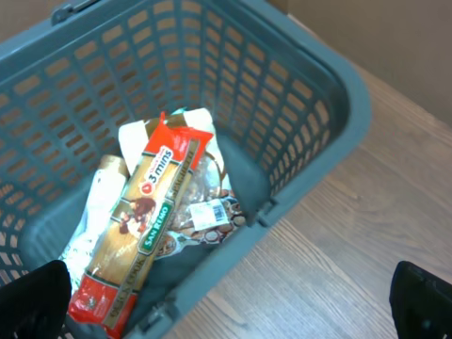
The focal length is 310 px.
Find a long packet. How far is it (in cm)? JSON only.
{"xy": [103, 301], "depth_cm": 38.2}
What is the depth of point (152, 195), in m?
0.417
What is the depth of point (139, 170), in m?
0.437
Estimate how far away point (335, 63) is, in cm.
28.5
